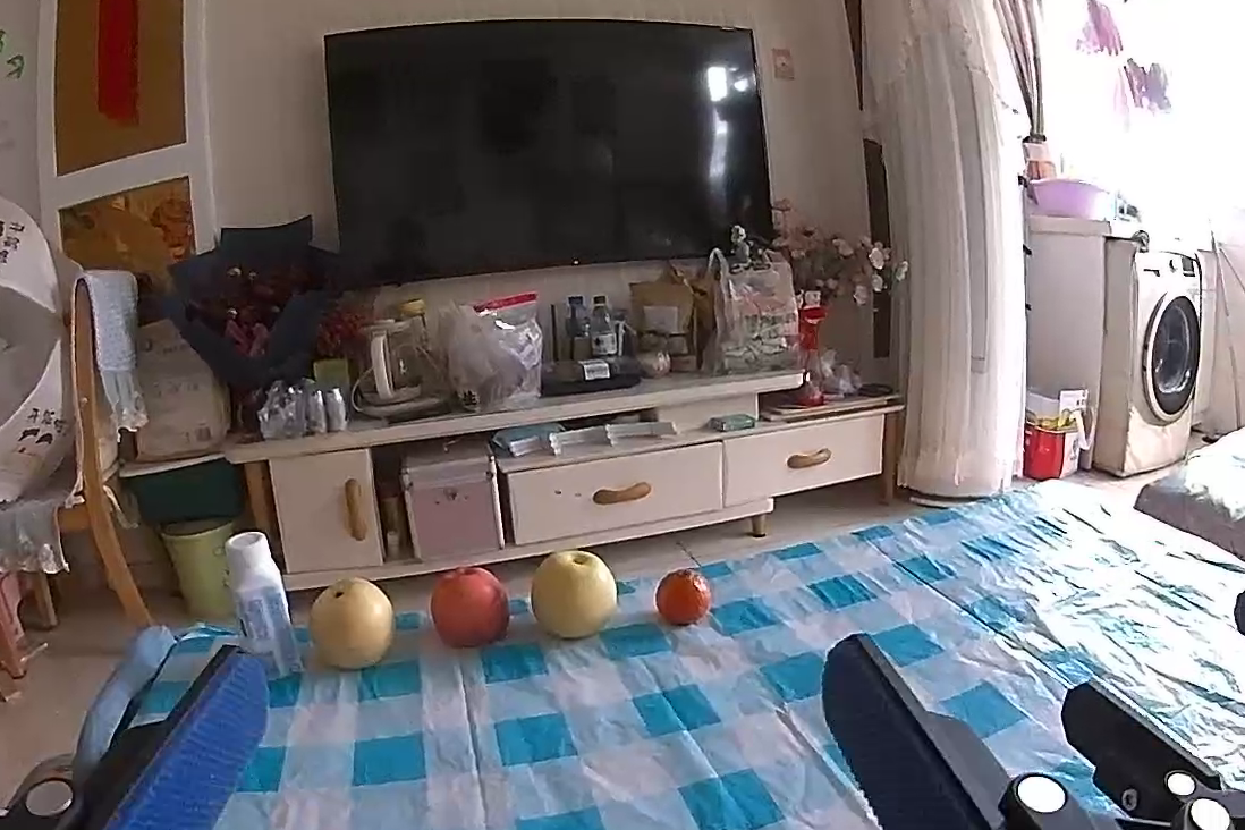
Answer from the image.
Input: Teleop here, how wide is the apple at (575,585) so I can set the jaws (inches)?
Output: 3 in
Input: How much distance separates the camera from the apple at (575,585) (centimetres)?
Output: 62 cm
